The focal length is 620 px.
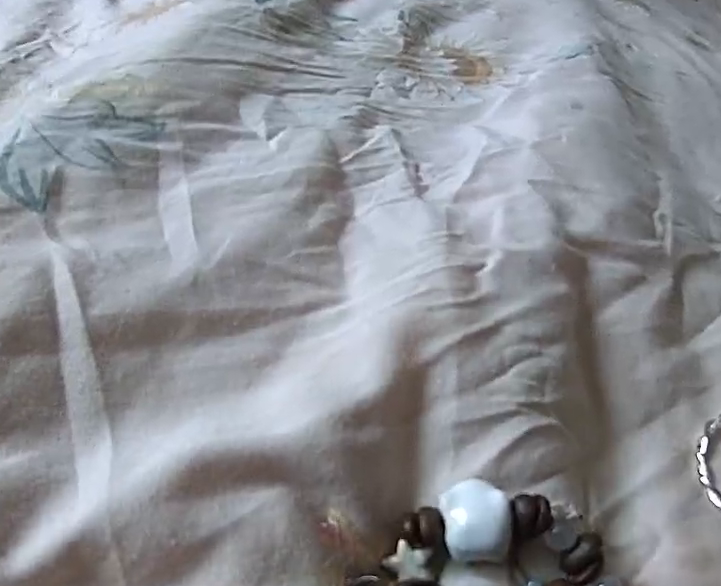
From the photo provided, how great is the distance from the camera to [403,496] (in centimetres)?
11.7

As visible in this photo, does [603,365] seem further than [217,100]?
No

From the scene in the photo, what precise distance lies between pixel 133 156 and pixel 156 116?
0.030 m

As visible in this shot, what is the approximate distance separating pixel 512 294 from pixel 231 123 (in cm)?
13.5

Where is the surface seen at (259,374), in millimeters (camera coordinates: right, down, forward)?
(-23, 18, 139)

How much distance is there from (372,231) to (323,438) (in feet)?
0.272

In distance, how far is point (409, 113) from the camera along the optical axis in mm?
276

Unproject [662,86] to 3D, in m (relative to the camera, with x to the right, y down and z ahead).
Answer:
(0.208, -0.162, 0.392)

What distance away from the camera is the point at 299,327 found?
153mm

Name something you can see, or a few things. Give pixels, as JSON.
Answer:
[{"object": "beaded bracelet", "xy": [513, 579]}]

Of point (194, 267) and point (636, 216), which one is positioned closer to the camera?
point (194, 267)

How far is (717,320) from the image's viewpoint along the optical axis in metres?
0.192

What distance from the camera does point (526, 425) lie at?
13.3 cm

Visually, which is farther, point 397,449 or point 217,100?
point 217,100

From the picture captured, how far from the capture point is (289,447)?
0.395 ft

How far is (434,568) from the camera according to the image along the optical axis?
0.361ft

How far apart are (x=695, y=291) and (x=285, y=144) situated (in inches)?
6.21

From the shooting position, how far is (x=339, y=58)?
1.058 ft
